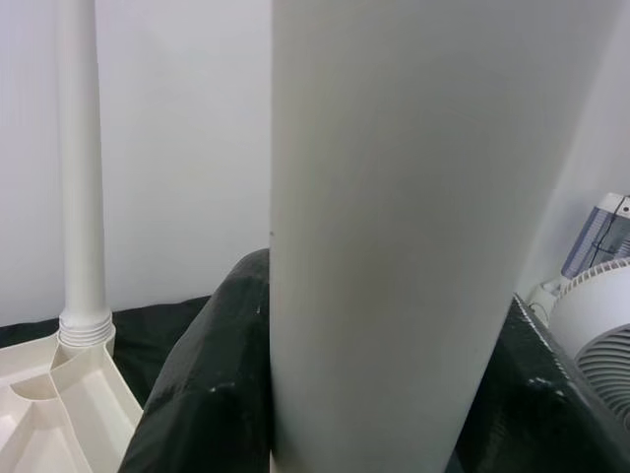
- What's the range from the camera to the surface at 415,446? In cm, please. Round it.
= 6
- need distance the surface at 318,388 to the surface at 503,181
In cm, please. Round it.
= 4
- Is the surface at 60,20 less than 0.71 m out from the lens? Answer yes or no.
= yes
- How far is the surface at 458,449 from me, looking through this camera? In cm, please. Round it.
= 6
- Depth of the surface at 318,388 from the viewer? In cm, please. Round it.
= 6
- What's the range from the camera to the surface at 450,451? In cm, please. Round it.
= 6
